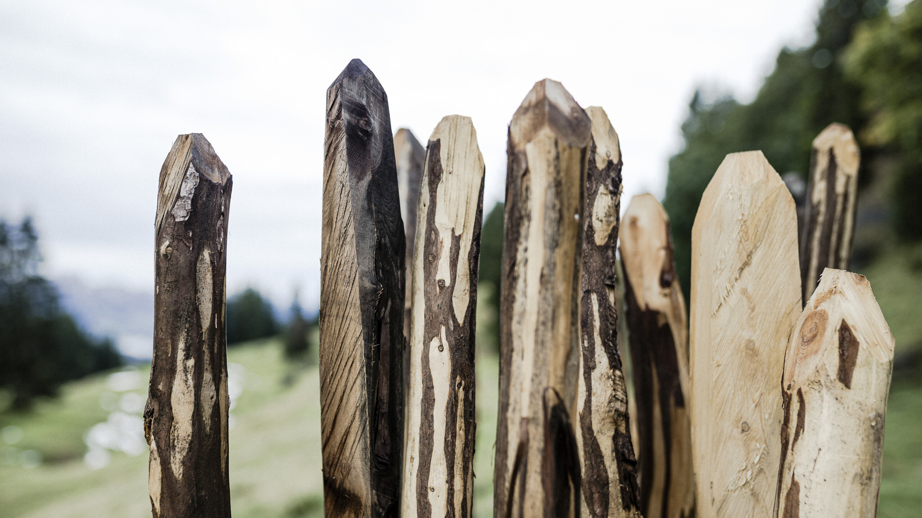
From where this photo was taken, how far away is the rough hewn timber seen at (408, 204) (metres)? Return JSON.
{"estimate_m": 0.671}
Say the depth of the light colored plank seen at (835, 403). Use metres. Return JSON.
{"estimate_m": 0.421}
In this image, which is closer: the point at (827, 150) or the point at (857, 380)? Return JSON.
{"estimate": "point at (857, 380)"}
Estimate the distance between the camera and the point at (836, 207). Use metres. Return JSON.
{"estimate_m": 0.690}
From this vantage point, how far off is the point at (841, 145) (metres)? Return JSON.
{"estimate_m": 0.687}
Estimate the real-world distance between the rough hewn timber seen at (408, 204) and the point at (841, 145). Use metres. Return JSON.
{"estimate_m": 0.580}
